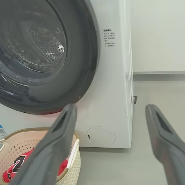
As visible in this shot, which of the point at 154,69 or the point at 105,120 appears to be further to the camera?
the point at 154,69

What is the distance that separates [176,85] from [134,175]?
0.705 metres

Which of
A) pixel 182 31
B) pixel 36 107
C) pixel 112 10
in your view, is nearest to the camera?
pixel 112 10

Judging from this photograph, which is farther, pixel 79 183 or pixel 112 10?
pixel 79 183

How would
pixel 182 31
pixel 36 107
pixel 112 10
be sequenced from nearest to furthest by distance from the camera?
pixel 112 10 → pixel 36 107 → pixel 182 31

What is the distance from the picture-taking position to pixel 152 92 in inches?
41.14

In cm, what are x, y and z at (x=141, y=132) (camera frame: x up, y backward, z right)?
(-17.6, -75.2, 21.5)

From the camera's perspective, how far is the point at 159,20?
0.984 metres

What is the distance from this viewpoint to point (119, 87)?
20.99 inches

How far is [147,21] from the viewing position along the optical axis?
3.291 feet

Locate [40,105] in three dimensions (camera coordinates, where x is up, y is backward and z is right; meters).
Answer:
(-0.042, -0.570, -0.165)

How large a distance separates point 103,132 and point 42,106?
0.758ft

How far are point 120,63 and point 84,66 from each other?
103 millimetres

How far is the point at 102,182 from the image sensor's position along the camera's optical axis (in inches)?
22.32

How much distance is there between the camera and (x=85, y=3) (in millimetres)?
427

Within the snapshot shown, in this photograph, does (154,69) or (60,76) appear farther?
(154,69)

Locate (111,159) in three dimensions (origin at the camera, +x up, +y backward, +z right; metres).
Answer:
(-0.256, -0.647, 0.073)

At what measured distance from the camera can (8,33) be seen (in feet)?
1.851

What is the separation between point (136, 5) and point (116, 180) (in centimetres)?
89.8

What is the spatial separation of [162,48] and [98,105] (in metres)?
0.682

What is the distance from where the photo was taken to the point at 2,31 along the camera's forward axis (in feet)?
1.858

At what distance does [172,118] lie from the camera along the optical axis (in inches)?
31.28

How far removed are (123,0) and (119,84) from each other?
8.85 inches
